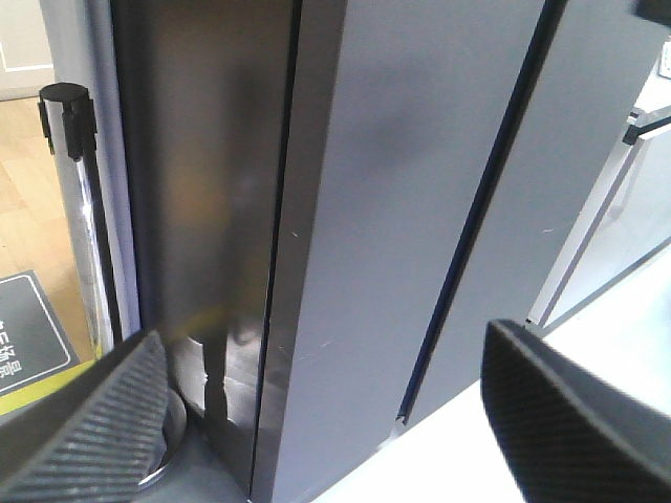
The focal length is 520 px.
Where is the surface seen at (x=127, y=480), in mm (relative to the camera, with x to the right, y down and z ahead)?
(-37, 48, 100)

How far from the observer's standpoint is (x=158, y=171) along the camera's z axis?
1.005 meters

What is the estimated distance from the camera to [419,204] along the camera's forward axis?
0.786 metres

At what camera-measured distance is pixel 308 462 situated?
105.0cm

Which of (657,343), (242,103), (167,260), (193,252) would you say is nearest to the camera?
(242,103)

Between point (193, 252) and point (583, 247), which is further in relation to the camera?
point (583, 247)

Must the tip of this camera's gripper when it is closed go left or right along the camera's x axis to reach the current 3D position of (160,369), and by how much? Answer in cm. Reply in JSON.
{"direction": "left", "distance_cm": 3.8}

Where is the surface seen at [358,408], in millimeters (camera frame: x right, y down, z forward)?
(71, 365, 1062)

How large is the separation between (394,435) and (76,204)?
96.3 centimetres

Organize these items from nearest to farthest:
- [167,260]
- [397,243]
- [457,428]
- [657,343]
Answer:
[397,243]
[167,260]
[457,428]
[657,343]

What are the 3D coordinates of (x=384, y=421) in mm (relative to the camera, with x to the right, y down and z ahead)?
(142, 448, 1211)

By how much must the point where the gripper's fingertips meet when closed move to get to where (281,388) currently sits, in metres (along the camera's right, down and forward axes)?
(-0.068, 0.231, 0.734)

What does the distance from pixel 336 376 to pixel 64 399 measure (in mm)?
867

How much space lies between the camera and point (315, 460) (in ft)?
3.491

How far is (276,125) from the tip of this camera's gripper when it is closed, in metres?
0.544

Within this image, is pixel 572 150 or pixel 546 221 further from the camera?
pixel 546 221

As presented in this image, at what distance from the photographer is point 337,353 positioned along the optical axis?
2.869ft

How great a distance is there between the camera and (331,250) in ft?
2.319

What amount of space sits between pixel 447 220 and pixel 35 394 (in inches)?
44.97

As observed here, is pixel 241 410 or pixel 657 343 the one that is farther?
pixel 657 343

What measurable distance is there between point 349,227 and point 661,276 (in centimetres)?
200.3

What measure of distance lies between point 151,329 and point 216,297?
0.518m

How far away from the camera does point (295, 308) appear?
0.744 metres

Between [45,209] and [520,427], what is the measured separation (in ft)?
7.048

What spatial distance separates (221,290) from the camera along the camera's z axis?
932 millimetres

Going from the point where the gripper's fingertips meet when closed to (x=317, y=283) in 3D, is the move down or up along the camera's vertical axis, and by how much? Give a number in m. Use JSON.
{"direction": "down", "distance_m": 0.046}

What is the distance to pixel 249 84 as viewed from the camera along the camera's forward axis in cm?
66.0
